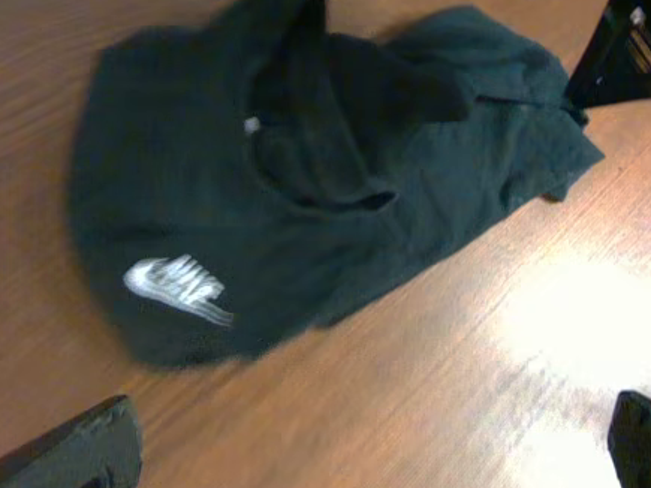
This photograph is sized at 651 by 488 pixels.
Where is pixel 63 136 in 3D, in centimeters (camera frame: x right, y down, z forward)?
(-13.5, -5.6, 26.9)

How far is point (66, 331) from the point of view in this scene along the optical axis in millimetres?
244

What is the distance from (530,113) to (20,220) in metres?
0.312

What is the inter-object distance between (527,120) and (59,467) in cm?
33.3

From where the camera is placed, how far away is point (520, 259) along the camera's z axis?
315 mm

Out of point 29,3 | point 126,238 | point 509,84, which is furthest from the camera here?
point 509,84

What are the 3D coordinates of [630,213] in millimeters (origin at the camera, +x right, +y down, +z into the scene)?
(235, -24, 350)

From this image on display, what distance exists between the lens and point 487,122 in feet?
1.072

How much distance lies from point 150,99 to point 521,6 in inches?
11.91

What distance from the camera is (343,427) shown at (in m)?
0.260

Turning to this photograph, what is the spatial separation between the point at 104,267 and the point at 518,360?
238 millimetres

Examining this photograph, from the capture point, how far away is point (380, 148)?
0.287 metres

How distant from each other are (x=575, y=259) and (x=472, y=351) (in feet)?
0.357

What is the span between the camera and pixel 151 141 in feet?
0.804

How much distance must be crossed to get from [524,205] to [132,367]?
0.854ft

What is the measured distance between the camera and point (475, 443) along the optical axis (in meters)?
0.273

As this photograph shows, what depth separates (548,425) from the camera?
287 millimetres

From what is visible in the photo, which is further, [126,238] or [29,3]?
[29,3]

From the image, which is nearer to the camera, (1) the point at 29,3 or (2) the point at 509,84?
(1) the point at 29,3

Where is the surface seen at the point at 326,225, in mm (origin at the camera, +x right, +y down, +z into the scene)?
(2, -10, 259)

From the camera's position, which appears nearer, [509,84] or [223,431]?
[223,431]

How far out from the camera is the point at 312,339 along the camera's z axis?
269 mm

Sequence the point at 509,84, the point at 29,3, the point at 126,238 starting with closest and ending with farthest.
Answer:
the point at 126,238, the point at 29,3, the point at 509,84
